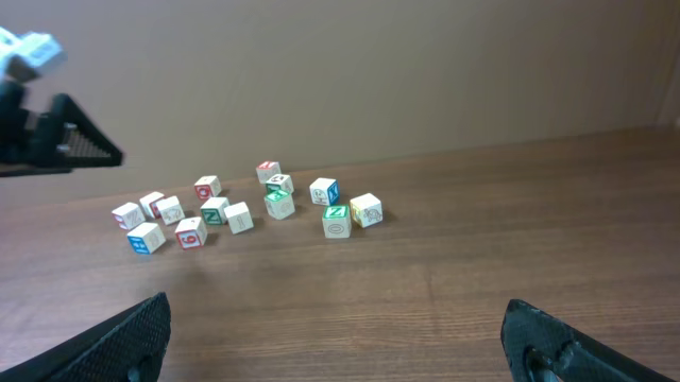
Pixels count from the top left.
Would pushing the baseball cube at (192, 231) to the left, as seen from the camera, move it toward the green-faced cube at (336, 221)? no
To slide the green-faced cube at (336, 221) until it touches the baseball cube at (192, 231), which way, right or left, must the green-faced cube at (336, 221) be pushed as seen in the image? left
